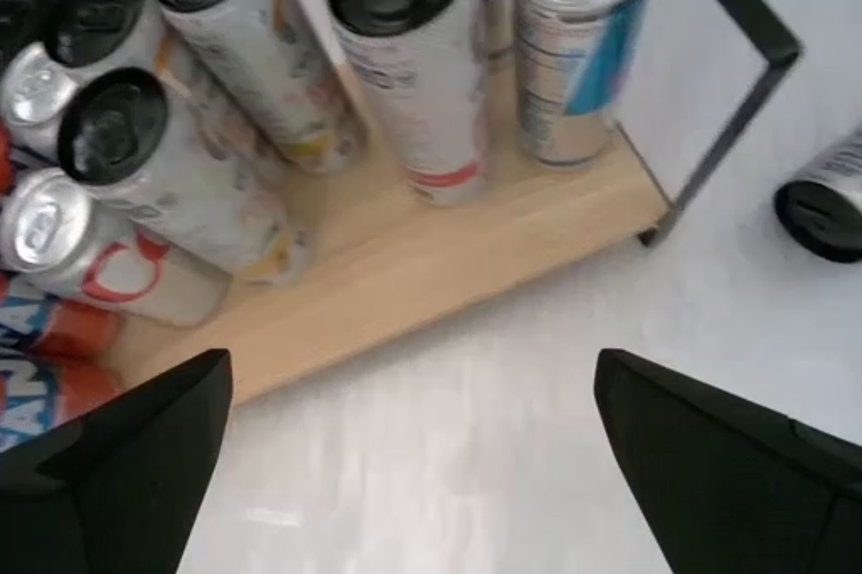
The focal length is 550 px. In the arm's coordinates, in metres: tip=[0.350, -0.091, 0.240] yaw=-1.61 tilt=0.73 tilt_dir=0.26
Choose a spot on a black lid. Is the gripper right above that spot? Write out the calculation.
Black lid: pixel (822, 219)
Going straight down, the gripper lands at: (481, 437)
Gap right in the image ≈ 0.191 m
Gap up in the image ≈ 0.108 m
Image right, in the arm's axes = (cos(yaw), sin(yaw)) = (cos(-1.61), sin(-1.61)) = (-0.039, -0.999)
Image up, in the arm's axes = (-sin(yaw), cos(yaw)) = (0.999, -0.039)
Move = gap right × image right + gap up × image up = 0.191 × (-0.039, -0.999) + 0.108 × (0.999, -0.039) = (0.100, -0.195) m
Goal = tip + move = (0.350, -0.091) + (0.100, -0.195) = (0.450, -0.286) m
Length of the move = √(0.100² + (-0.195)²) = 0.219 m
Lined up (within 0.02 m)? 0.219 ≥ 0.02, so no
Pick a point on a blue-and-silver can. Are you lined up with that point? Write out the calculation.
Blue-and-silver can: pixel (579, 4)
Going straight down, the gripper lands at: (481, 437)
Gap right in the image ≈ 0.057 m
Gap up in the image ≈ 0.142 m
Image right, in the arm's axes = (cos(yaw), sin(yaw)) = (cos(-1.61), sin(-1.61)) = (-0.039, -0.999)
Image up, in the arm's axes = (-sin(yaw), cos(yaw)) = (0.999, -0.039)
Move = gap right × image right + gap up × image up = 0.057 × (-0.039, -0.999) + 0.142 × (0.999, -0.039) = (0.140, -0.062) m
Goal = tip + move = (0.350, -0.091) + (0.140, -0.062) = (0.490, -0.153) m
Length of the move = √(0.140² + (-0.062)²) = 0.153 m
Lined up (within 0.02 m)? 0.153 ≥ 0.02, so no
